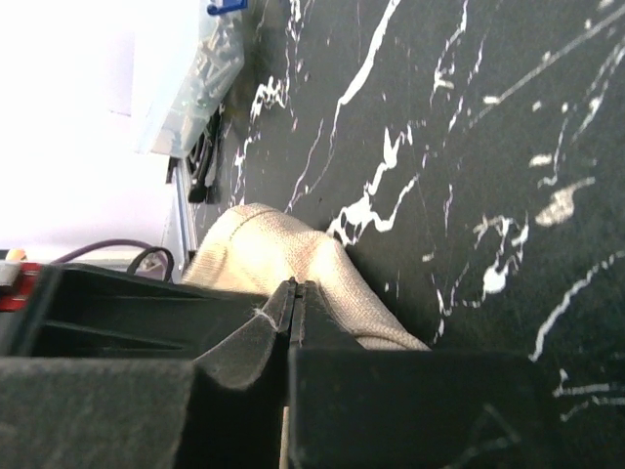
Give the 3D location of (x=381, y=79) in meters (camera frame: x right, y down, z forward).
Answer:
(0.023, -0.052, 0.143)

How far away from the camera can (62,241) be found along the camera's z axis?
66.0cm

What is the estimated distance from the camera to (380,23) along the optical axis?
5.71 inches

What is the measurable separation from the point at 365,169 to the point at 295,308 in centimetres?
6.3

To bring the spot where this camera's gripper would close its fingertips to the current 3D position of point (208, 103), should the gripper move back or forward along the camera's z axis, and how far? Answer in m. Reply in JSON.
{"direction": "forward", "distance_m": 0.152}

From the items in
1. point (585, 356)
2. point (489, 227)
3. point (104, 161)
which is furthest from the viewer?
point (104, 161)

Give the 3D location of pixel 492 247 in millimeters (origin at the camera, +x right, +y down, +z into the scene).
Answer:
(42, 3, 99)

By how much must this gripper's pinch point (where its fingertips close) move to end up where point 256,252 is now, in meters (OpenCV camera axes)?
(-0.016, -0.012, 0.015)

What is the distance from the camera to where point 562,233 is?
0.083 meters

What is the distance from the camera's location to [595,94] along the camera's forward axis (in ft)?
0.257

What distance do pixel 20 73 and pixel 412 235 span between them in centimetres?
51.3

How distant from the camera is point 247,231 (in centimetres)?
16.9

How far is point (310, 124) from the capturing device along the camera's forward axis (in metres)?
0.195

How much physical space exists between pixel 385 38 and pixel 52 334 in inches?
5.85

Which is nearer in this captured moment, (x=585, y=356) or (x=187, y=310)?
(x=585, y=356)

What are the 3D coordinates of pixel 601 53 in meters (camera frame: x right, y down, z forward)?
(0.054, -0.034, 0.078)

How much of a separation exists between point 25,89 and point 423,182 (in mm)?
520

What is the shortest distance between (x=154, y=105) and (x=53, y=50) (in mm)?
253

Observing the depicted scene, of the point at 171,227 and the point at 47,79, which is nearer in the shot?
the point at 47,79

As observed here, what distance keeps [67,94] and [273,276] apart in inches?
18.20

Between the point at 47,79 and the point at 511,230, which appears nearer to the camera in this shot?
the point at 511,230

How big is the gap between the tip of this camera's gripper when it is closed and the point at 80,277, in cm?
8.0

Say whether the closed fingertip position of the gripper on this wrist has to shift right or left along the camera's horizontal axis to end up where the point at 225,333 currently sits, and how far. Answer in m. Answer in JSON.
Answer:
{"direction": "left", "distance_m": 0.027}

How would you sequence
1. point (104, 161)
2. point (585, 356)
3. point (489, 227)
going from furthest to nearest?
1. point (104, 161)
2. point (489, 227)
3. point (585, 356)

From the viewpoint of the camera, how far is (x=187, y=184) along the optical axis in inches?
20.12

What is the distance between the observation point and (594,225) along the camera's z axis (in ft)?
0.255

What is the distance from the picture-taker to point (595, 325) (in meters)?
0.077
